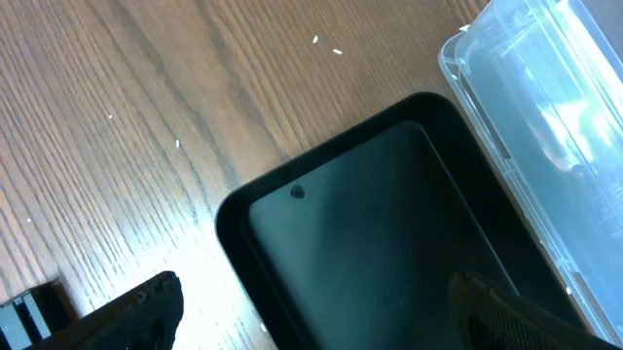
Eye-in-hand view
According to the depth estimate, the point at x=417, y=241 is 25.5 cm from the camera.
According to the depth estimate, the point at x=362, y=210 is 25.4 cm from the camera.
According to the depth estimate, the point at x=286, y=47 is 26.7 cm from the camera.
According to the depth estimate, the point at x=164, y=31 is 26.2 cm from the camera.
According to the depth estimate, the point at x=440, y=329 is 25.0 cm from the camera.
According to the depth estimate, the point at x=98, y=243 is 24.2 cm from the camera.
